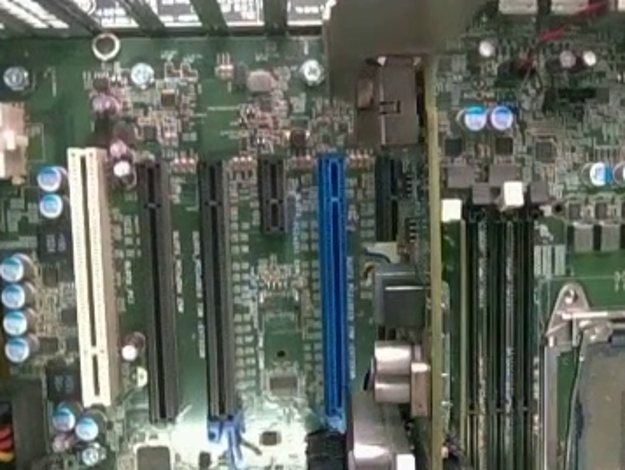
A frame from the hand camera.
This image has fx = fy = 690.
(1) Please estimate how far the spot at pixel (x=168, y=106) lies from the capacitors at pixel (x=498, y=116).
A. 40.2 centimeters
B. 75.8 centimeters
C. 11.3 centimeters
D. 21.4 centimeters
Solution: C. 11.3 centimeters
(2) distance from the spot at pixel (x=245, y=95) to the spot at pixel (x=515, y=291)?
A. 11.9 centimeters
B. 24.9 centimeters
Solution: A. 11.9 centimeters
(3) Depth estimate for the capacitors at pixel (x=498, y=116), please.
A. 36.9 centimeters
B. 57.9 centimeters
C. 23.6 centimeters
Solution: C. 23.6 centimeters
